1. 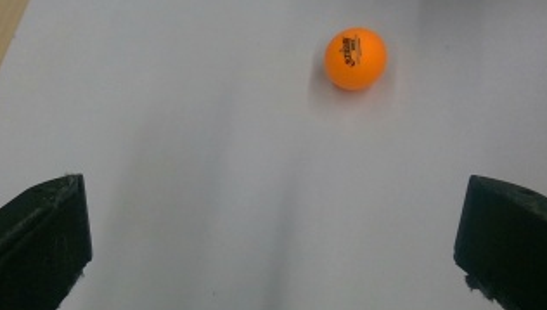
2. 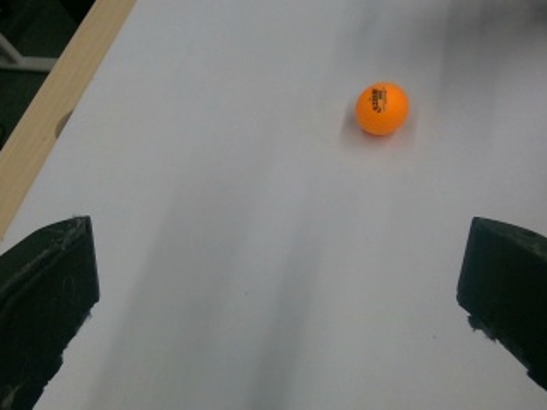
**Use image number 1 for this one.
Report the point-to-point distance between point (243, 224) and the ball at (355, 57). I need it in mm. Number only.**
130

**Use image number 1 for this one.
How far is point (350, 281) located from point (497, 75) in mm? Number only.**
170

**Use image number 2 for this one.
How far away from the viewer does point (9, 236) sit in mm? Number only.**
343

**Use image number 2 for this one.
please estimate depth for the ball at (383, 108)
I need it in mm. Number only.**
286

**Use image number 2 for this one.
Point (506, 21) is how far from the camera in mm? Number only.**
348

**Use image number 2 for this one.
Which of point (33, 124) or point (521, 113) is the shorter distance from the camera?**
point (521, 113)

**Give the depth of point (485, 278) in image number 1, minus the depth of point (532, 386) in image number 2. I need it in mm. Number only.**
-152

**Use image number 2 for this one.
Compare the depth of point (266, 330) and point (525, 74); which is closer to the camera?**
point (266, 330)

